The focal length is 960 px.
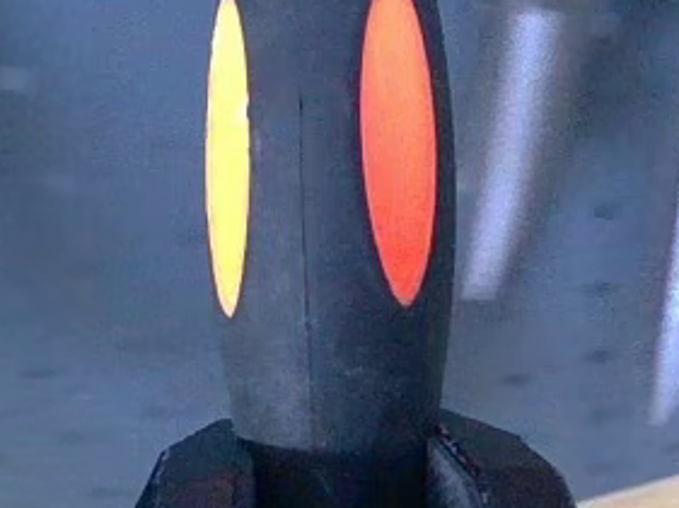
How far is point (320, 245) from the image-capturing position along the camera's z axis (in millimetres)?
84

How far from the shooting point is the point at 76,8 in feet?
0.649

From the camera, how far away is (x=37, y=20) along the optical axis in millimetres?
197

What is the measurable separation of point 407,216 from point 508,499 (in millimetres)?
27

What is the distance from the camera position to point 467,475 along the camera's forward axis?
3.10 inches

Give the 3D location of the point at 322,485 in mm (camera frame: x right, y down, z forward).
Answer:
(-2, 21, 83)

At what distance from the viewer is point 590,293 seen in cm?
28.4

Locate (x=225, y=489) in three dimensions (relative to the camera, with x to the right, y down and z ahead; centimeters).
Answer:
(-0.9, 2.0, 7.6)

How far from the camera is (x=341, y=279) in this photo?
0.276ft

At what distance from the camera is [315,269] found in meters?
0.084

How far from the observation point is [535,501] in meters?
0.076

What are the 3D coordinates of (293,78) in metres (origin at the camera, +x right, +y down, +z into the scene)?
(-0.004, -0.015, 0.086)

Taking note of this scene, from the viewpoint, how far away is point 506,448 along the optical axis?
84 mm
